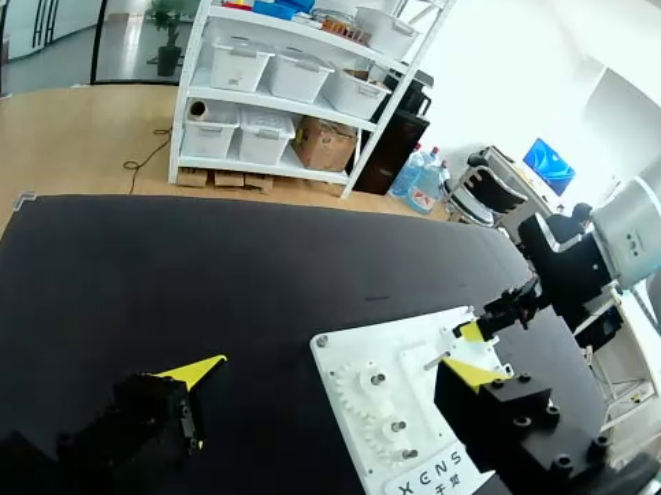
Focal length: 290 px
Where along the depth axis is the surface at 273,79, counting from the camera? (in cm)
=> 120.7 cm
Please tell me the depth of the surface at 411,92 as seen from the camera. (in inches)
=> 63.0 in
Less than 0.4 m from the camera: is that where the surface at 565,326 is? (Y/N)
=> N
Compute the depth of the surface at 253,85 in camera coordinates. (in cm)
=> 115.1 cm
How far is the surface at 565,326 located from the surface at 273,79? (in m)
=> 1.540 m
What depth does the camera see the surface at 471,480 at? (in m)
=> 0.222 m
